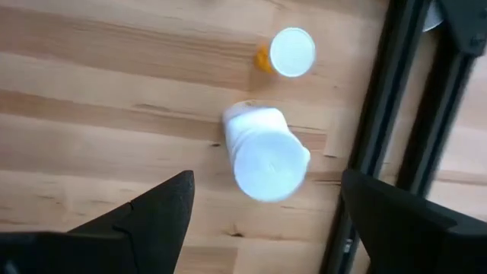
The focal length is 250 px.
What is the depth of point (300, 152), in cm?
12.5
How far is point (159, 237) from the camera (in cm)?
7.2
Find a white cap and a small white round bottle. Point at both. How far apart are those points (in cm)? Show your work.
White cap: at (288, 53), depth ≈ 13.7 cm
Small white round bottle: at (265, 155), depth ≈ 12.4 cm
Gap in the image plane ≈ 5.7 cm
Depth gap = 13.7 − 12.4 = 1.3 cm
Distance = √(gap in the image plane² + depth gap²) = √(5.7² + 1.3²) = 5.8 cm
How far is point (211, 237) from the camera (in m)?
0.23
